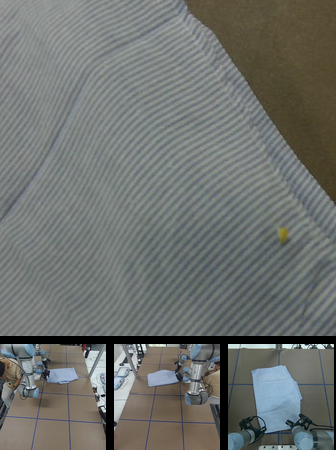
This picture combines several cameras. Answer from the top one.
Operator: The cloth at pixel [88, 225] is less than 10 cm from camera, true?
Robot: No
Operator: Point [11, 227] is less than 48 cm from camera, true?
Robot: Yes
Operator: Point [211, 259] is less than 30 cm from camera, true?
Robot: Yes
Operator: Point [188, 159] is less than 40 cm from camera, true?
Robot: Yes
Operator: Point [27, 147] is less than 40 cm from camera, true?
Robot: Yes
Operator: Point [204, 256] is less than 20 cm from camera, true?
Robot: Yes
